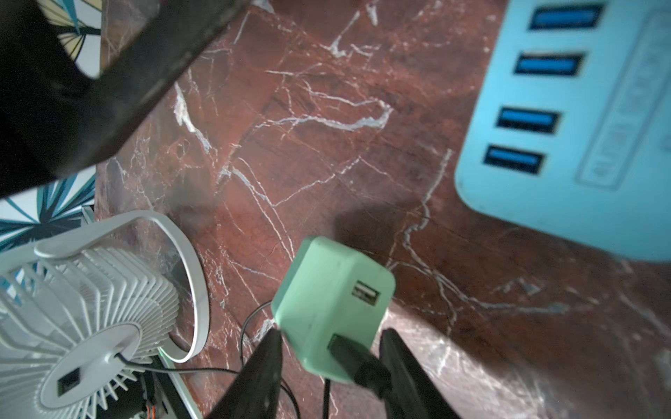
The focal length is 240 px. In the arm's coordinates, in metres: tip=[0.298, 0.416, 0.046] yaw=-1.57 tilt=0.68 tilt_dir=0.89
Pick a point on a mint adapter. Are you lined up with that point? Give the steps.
Mint adapter: pixel (330, 305)
Where the gripper would land if lowered straight down: (331, 341)
Gap right in the picture ≈ 0.003 m
Gap up in the picture ≈ 0.017 m
Picture right, in the arm's axes = (cos(yaw), sin(yaw)) = (cos(-1.57), sin(-1.57)) = (0.001, -1.000)
Picture up, in the arm's axes = (-sin(yaw), cos(yaw)) = (1.000, 0.001)
Move = gap right × picture right + gap up × picture up = 0.003 × (0.001, -1.000) + 0.017 × (1.000, 0.001) = (0.017, -0.003) m
Goal = tip + move = (0.298, 0.416) + (0.017, -0.003) = (0.315, 0.413) m
Length of the move = √(0.017² + (-0.003)²) = 0.017 m
Lined up (within 0.02 m)? 0.017 < 0.02, so yes
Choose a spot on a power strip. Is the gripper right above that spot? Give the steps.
Power strip: pixel (581, 127)
Where the gripper would land if lowered straight down: (331, 341)
Gap right in the picture ≈ 0.068 m
Gap up in the picture ≈ 0.070 m
Picture right, in the arm's axes = (cos(yaw), sin(yaw)) = (cos(-1.57), sin(-1.57)) = (0.001, -1.000)
Picture up, in the arm's axes = (-sin(yaw), cos(yaw)) = (1.000, 0.001)
Move = gap right × picture right + gap up × picture up = 0.068 × (0.001, -1.000) + 0.070 × (1.000, 0.001) = (0.070, -0.068) m
Goal = tip + move = (0.298, 0.416) + (0.070, -0.068) = (0.368, 0.348) m
Length of the move = √(0.070² + (-0.068)²) = 0.098 m
Lined up (within 0.02 m)? 0.098 ≥ 0.02, so no
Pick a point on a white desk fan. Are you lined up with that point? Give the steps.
White desk fan: pixel (83, 308)
Where the gripper would land if lowered straight down: (331, 341)
Gap right in the picture ≈ -0.161 m
Gap up in the picture ≈ -0.014 m (as if seen from straight overhead; perspective puts the point's pixel above the landing spot)
Picture right, in the arm's axes = (cos(yaw), sin(yaw)) = (cos(-1.57), sin(-1.57)) = (0.001, -1.000)
Picture up, in the arm's axes = (-sin(yaw), cos(yaw)) = (1.000, 0.001)
Move = gap right × picture right + gap up × picture up = -0.161 × (0.001, -1.000) + (-0.014) × (1.000, 0.001) = (-0.014, 0.161) m
Goal = tip + move = (0.298, 0.416) + (-0.014, 0.161) = (0.284, 0.577) m
Length of the move = √((-0.014)² + 0.161²) = 0.162 m
Lined up (within 0.02 m)? 0.162 ≥ 0.02, so no
